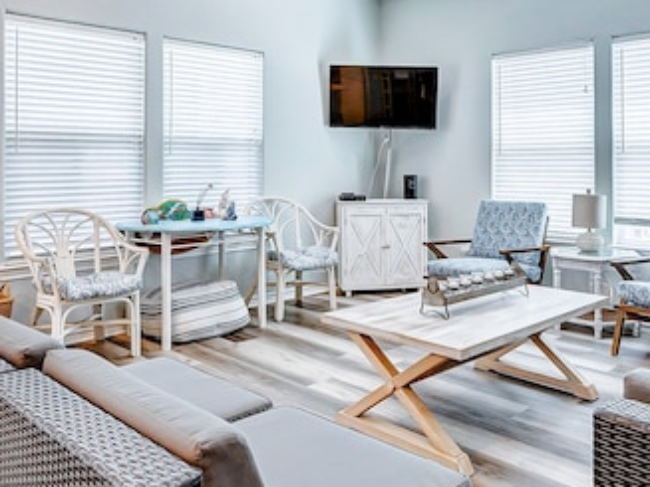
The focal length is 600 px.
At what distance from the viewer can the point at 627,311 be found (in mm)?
3639

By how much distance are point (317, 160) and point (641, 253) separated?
2869 mm

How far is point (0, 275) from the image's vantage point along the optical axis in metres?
3.98

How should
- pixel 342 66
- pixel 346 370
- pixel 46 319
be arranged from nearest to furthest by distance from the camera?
pixel 346 370
pixel 46 319
pixel 342 66

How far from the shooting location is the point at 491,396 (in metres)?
3.15

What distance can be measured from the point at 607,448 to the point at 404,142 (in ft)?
16.4

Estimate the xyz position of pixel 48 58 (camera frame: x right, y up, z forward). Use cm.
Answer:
(-181, 124, 405)

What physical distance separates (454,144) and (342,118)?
108 cm

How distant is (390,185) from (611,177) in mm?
2252

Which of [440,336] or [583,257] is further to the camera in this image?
[583,257]

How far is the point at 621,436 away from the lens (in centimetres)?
116

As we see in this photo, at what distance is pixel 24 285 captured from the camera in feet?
13.5

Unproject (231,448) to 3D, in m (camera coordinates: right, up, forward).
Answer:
(-0.14, -0.31, 0.99)

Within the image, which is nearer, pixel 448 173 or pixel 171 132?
pixel 171 132

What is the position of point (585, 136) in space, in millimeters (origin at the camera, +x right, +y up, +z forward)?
(2099, 867, 4628)

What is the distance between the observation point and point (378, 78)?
5.45 m

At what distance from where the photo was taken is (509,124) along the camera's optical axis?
513 cm

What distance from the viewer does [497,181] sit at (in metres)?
5.28

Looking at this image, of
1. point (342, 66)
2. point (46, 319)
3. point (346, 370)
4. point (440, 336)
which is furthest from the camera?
point (342, 66)

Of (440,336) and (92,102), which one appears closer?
(440,336)

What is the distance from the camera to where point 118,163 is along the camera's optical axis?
446 centimetres

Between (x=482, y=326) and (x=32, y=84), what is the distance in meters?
3.24

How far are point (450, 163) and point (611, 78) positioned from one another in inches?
66.1
